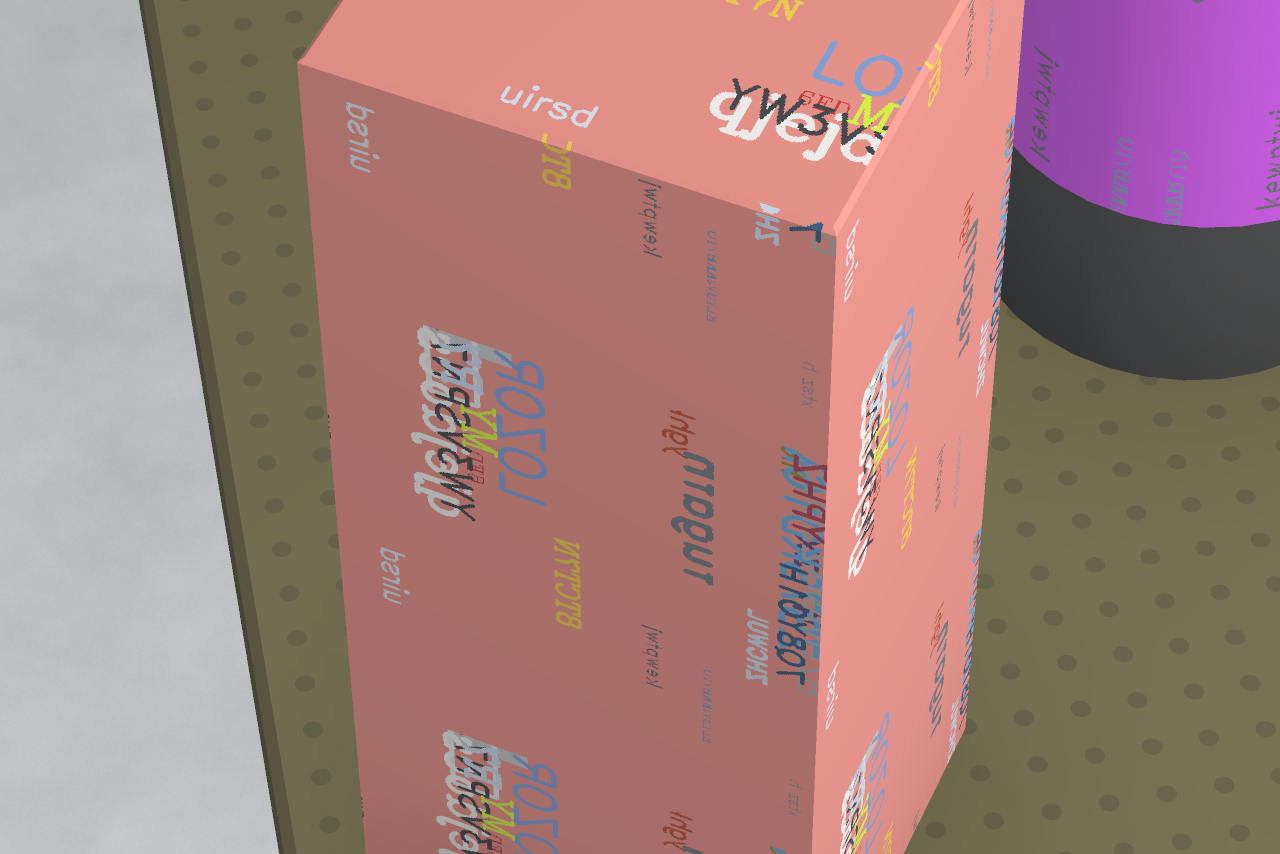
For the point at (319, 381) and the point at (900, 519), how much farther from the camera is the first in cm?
around 14.9 centimetres
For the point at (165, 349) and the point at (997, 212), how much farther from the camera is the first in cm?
around 112.1 centimetres
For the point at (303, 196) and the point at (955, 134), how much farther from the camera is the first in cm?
around 22.2 centimetres
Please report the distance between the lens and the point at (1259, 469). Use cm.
around 81.5 centimetres
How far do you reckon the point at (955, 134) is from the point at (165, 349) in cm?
around 118.3 centimetres
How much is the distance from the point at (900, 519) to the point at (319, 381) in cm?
around 17.7 centimetres
